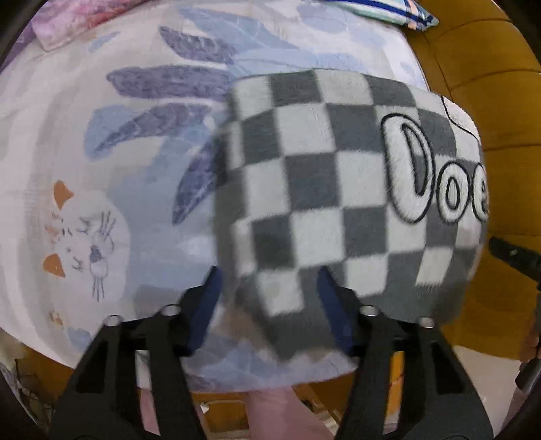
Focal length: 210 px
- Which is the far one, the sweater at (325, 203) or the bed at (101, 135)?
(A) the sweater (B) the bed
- (B) the bed
